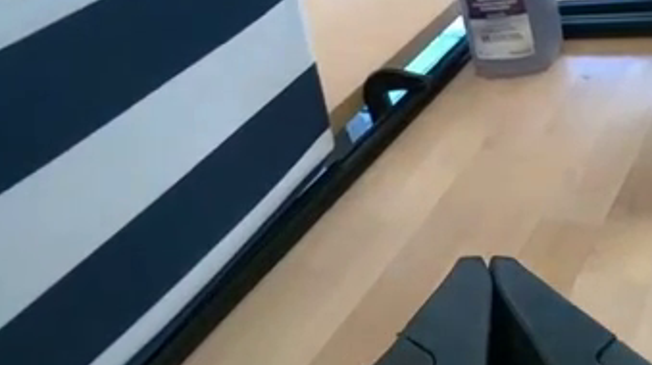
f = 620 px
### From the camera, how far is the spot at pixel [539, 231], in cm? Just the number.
44.1

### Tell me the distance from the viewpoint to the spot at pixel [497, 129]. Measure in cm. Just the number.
57.7

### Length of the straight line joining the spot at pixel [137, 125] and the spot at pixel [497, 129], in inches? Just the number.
12.9

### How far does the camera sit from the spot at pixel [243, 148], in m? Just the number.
0.489

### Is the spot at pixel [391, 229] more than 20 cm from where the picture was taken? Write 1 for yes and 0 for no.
1

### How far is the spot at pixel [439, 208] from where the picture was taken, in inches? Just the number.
20.0

